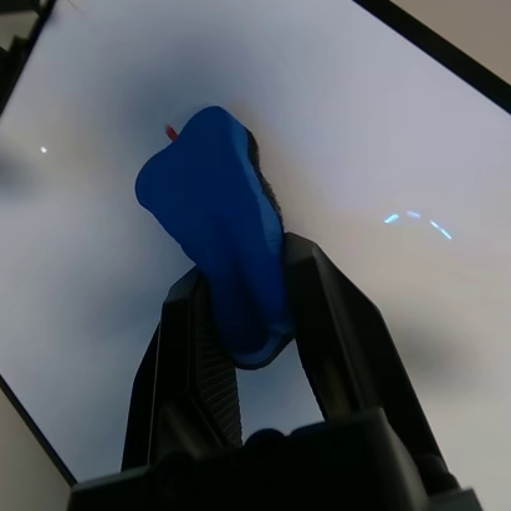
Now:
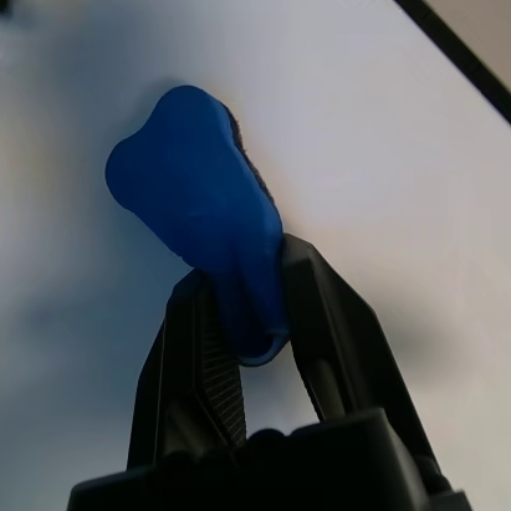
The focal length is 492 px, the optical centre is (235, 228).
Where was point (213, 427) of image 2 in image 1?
on the gripper
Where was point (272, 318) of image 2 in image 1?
on the gripper
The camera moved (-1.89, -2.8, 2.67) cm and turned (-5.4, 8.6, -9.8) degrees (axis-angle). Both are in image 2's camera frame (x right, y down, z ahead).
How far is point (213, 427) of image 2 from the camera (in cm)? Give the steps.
In image 1: it moves with the camera, so can't triangulate
Depth by eye ≈ 9.3 cm
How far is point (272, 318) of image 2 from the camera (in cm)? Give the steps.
In image 1: it moves with the camera, so can't triangulate
Depth by eye ≈ 11.8 cm
